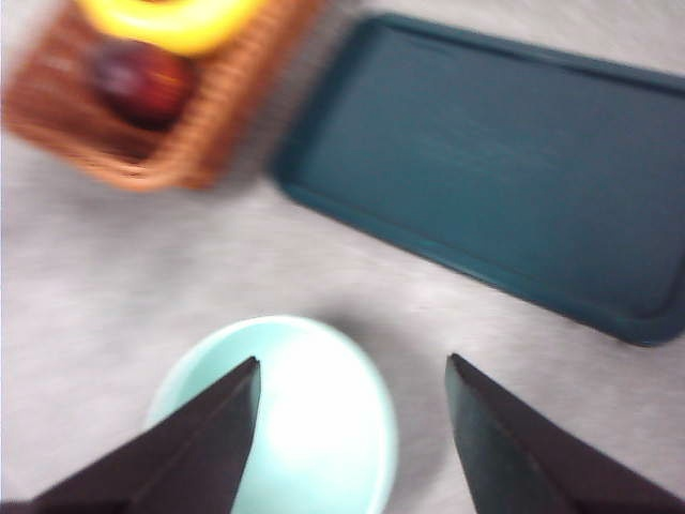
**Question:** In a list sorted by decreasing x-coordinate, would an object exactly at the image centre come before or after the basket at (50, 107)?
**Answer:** Before.

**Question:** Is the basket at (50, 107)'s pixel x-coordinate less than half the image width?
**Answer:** Yes.

